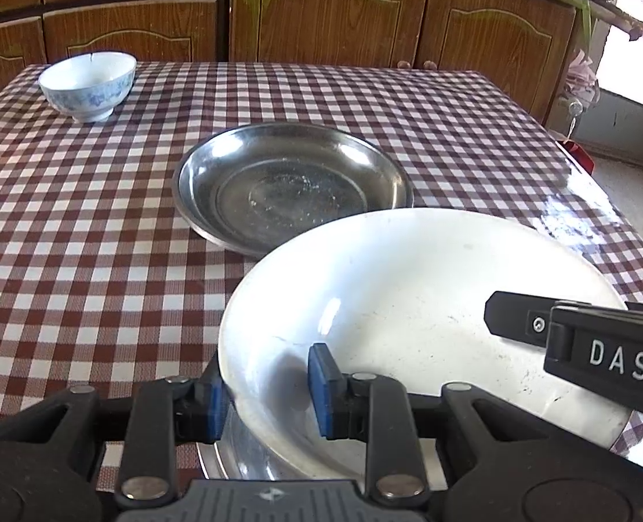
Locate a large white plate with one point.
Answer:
(415, 324)

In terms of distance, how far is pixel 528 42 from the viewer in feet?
2.565

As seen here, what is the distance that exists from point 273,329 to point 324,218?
0.229m

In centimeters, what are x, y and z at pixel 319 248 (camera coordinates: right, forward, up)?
(-0.1, 18.5, 0.5)

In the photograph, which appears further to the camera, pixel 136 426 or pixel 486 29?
pixel 486 29

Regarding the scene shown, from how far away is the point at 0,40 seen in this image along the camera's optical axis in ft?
2.060

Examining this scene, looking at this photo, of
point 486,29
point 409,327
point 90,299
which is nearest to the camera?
point 409,327

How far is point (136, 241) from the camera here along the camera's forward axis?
34.0 centimetres

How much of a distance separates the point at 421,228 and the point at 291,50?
27.67 inches

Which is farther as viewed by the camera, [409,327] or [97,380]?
[97,380]

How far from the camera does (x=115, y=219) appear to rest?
0.356 m

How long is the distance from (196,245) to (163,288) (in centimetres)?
5.1

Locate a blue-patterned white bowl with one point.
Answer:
(87, 86)

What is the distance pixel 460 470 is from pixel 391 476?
2.1 centimetres

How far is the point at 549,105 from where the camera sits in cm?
89.8

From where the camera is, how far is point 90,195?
373 mm

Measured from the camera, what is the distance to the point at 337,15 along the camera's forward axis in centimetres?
72.9

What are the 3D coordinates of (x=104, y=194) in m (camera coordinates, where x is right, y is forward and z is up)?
(-0.208, 0.376, 0.065)

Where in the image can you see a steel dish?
(244,456)

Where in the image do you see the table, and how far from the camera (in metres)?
(15,241), 0.315 metres

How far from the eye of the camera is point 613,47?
1.438m
